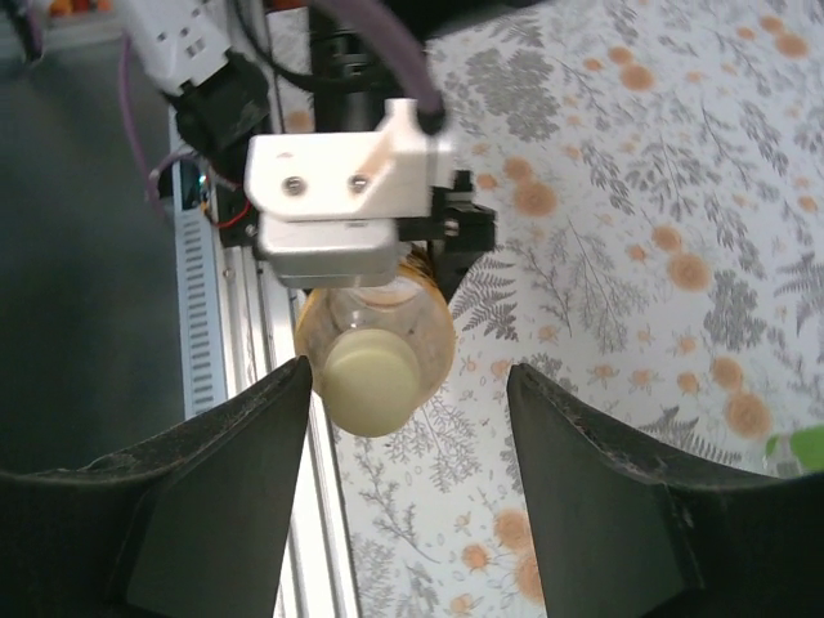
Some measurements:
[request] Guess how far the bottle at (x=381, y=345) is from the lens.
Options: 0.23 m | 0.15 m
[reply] 0.15 m
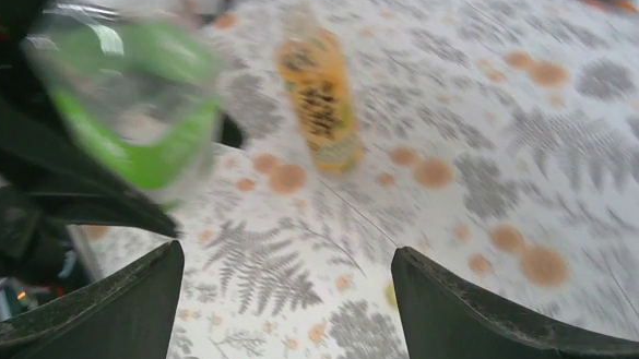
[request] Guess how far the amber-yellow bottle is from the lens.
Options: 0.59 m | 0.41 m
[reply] 0.41 m
